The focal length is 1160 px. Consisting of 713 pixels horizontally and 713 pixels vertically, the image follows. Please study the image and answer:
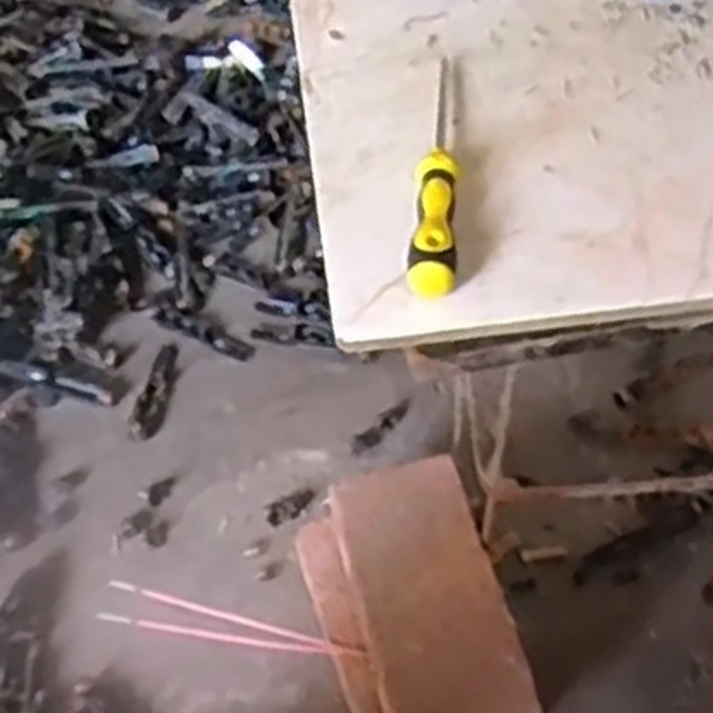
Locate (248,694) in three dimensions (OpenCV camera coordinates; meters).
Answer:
(-0.081, 0.254, 0.865)

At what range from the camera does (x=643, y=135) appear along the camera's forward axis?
22.64 inches

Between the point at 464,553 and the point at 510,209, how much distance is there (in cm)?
34.9

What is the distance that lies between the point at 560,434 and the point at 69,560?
1.381ft

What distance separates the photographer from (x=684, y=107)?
0.586m

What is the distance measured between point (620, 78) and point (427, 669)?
0.409 m

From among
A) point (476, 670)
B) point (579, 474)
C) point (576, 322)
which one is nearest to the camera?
point (576, 322)

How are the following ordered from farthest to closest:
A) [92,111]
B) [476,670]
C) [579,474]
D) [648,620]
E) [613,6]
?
[92,111]
[579,474]
[648,620]
[476,670]
[613,6]

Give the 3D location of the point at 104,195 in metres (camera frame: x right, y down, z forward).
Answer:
(-0.235, -0.150, 1.099)

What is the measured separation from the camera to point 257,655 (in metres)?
0.886

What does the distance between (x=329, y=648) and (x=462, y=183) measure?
42.8cm

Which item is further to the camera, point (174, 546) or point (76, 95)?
point (76, 95)

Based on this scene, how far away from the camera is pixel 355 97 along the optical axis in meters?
0.591

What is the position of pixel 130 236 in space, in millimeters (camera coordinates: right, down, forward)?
(-207, -109, 1074)

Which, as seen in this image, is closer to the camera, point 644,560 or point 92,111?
point 644,560

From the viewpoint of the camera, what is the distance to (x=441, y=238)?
1.685 ft

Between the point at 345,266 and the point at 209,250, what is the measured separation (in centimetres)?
58.4

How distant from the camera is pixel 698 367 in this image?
3.304 feet

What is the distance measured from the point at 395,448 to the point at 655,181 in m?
0.476

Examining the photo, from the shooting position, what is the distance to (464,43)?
0.616 metres

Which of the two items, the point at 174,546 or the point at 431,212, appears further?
the point at 174,546

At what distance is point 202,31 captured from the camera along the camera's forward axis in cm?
123.3

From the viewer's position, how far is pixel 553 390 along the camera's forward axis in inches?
39.61
